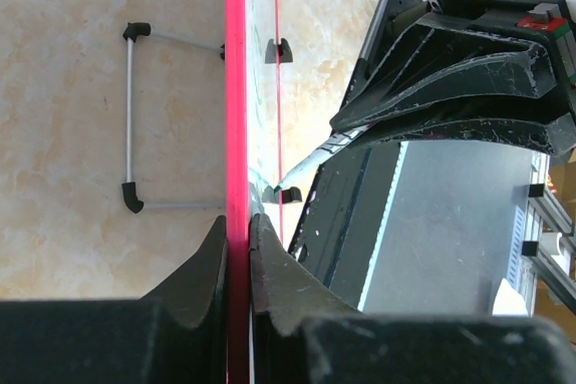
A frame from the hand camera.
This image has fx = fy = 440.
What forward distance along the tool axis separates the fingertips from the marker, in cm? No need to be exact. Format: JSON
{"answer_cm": 11}
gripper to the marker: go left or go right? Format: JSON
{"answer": "right"}
